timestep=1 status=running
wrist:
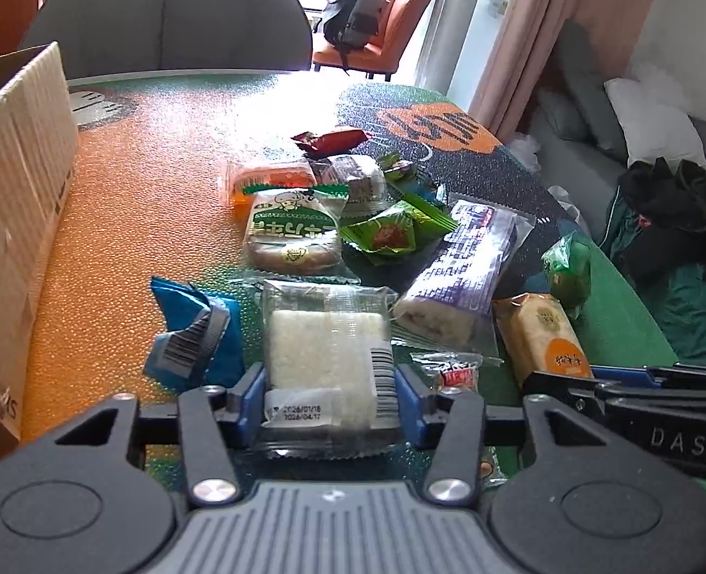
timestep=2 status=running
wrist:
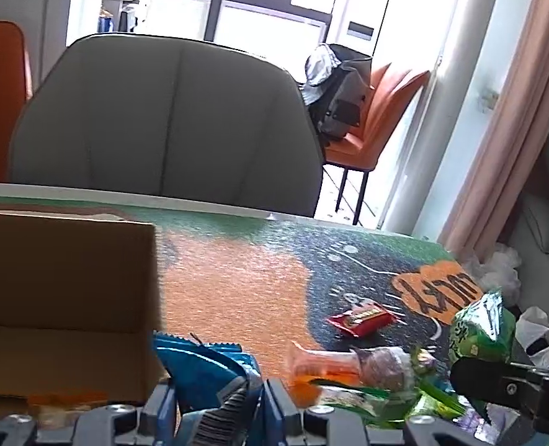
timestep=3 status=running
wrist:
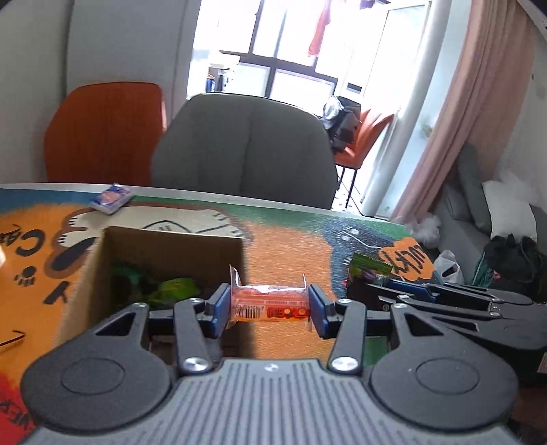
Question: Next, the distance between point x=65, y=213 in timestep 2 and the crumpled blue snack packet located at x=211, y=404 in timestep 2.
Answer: 16 inches.

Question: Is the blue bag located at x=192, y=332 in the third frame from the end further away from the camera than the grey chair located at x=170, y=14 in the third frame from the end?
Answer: No.

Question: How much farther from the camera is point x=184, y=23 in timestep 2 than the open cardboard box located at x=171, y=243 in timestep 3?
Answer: 106 inches.

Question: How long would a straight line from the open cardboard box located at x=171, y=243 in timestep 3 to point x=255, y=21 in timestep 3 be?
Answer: 122 inches.

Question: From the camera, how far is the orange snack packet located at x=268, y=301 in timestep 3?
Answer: 5 inches.

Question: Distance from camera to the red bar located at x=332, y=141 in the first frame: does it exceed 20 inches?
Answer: No.

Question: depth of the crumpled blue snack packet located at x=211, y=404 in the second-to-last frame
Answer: 5 inches.

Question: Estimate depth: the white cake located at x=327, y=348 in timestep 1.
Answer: 6 inches.

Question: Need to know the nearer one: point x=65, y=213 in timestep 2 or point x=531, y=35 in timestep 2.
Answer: Point x=65, y=213 in timestep 2.

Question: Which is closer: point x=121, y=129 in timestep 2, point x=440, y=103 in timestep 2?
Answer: Point x=121, y=129 in timestep 2.

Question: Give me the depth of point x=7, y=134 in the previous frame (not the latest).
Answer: 28 inches.

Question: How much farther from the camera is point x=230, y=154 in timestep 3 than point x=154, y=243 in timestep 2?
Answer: 14 inches.

